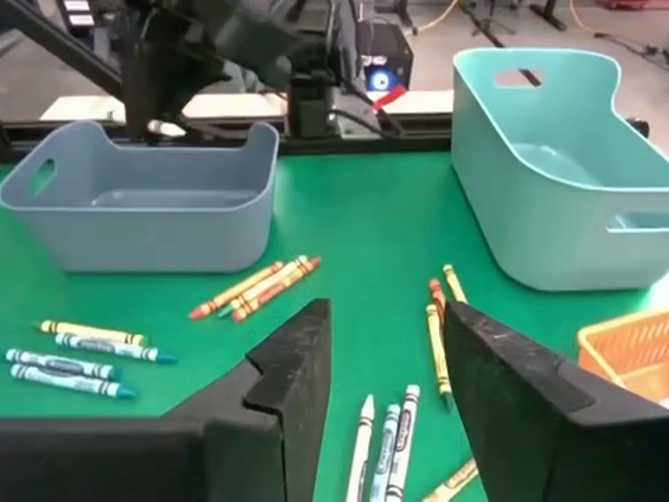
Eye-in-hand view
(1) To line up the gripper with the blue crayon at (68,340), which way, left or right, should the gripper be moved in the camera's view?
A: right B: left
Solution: B
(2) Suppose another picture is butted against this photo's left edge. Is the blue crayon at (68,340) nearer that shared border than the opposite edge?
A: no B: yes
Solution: B
